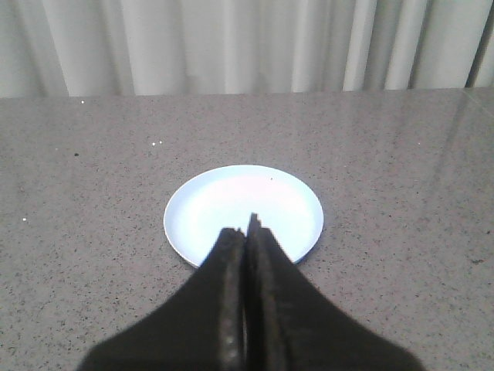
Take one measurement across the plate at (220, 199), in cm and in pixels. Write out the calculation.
Actual size ≈ 18.3 cm
Edge pixels: (164, 218), (322, 210)
Size in the image = sqrt((322 - 164)^2 + (218 - 210)^2) = 158 px
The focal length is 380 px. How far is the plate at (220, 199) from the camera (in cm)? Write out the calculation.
Depth = focal length * actual size / size in the image = 380 * 18.3 / 158 = 44.0 cm
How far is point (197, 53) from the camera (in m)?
0.724
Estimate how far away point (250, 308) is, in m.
0.100
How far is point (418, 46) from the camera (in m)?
0.740
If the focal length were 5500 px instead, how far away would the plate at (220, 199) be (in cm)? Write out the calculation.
Depth = focal length * actual size / size in the image = 5500 * 18.3 / 158 = 637.0 cm
